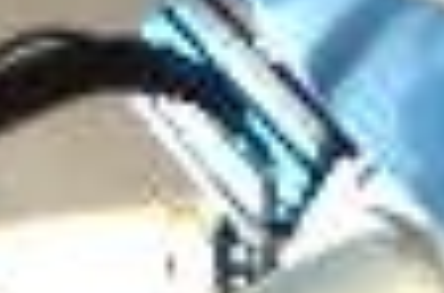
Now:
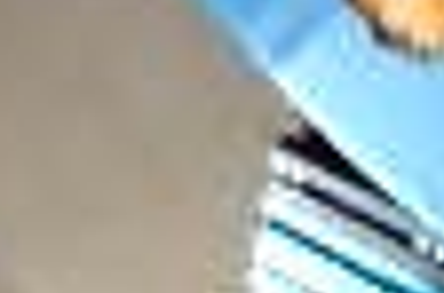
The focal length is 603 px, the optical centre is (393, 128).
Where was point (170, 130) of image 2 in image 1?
out of view
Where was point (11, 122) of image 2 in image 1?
out of view
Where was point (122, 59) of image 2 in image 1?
out of view
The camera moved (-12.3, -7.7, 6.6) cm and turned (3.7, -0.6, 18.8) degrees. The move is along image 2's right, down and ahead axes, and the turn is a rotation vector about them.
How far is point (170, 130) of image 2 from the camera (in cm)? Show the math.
Same point in image 1: out of view, so can't triangulate
Depth: about 156.2 cm
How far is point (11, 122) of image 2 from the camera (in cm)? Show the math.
Same point in image 1: out of view, so can't triangulate
Depth: about 198.5 cm
